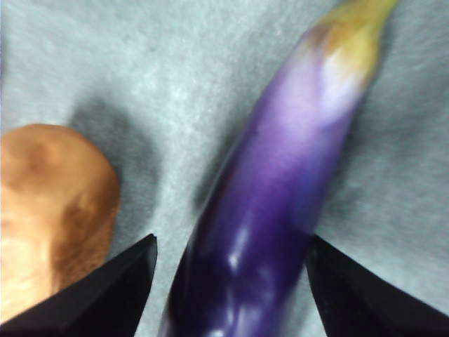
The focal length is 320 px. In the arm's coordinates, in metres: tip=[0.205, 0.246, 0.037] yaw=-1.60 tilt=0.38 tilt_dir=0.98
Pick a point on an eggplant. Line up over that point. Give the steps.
Eggplant: pixel (273, 203)
Where the gripper would land: (232, 243)
Gap right in the image ≈ 0.019 m
Gap up in the image ≈ 0.026 m
Image right, in the arm's axes = (cos(yaw), sin(yaw)) = (cos(-1.60), sin(-1.60)) = (-0.029, -1.000)
Image up, in the arm's axes = (-sin(yaw), cos(yaw)) = (1.000, -0.029)
Move = gap right × image right + gap up × image up = 0.019 × (-0.029, -1.000) + 0.026 × (1.000, -0.029) = (0.025, -0.020) m
Goal = tip + move = (0.205, 0.246) + (0.025, -0.020) = (0.230, 0.226) m
Distance to move = √(0.025² + (-0.020)²) = 0.032 m
Lined up before moving (within 0.02 m)? 0.032 ≥ 0.02, so no
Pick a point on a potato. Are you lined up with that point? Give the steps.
Potato: pixel (52, 211)
Where the gripper would land: (232, 243)
Gap right in the image ≈ -0.053 m
Gap up in the image ≈ 0.016 m
Image right, in the arm's axes = (cos(yaw), sin(yaw)) = (cos(-1.60), sin(-1.60)) = (-0.029, -1.000)
Image up, in the arm's axes = (-sin(yaw), cos(yaw)) = (1.000, -0.029)
Move = gap right × image right + gap up × image up = -0.053 × (-0.029, -1.000) + 0.016 × (1.000, -0.029) = (0.018, 0.053) m
Goal = tip + move = (0.205, 0.246) + (0.018, 0.053) = (0.223, 0.299) m
Distance to move = √(0.018² + 0.053²) = 0.056 m
Lined up (within 0.02 m)? 0.056 ≥ 0.02, so no
